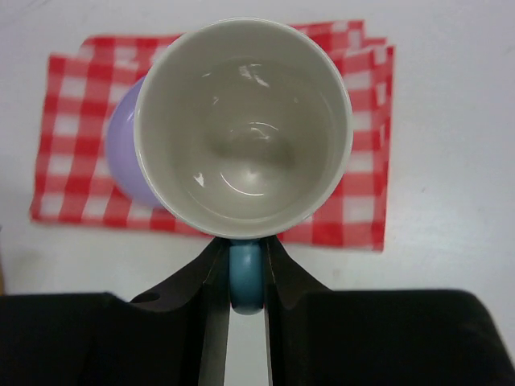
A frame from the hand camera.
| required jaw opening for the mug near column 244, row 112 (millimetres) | 81 |
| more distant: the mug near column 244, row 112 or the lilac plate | lilac plate |
